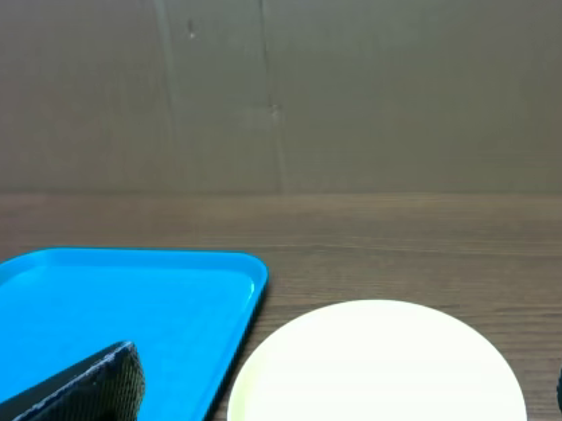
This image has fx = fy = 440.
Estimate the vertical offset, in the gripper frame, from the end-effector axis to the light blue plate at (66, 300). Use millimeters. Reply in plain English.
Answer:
It's 185 mm down in the gripper's frame.
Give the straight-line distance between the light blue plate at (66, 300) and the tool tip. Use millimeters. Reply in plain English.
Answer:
About 424 mm.
